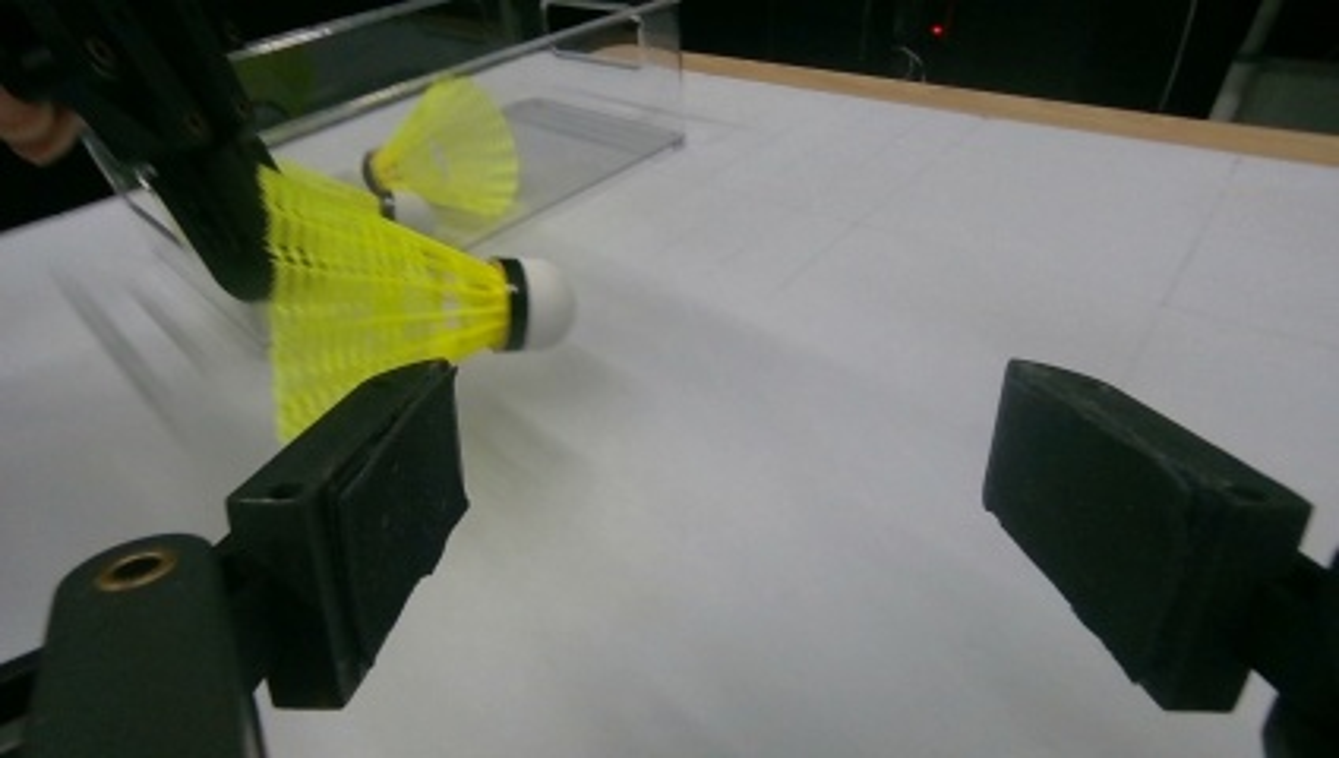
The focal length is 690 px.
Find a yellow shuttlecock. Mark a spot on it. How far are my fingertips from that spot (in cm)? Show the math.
Where the fingertips would meet: at (721, 432), depth ≈ 11.2 cm
Yellow shuttlecock: at (443, 159), depth ≈ 28.6 cm
Ahead = object depth - fingertip depth = 28.6 - 11.2 = 17.4 cm
Right of the fingertips ≈ -10.2 cm
Down from the fingertips ≈ -10.1 cm
Straight-line distance = √(ahead² + right² + down²) = √(17.4² + (-10.2)² + (-10.1)²) = 22.6 cm
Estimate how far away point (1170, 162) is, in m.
0.322
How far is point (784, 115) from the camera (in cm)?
41.0
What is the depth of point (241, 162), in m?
0.169
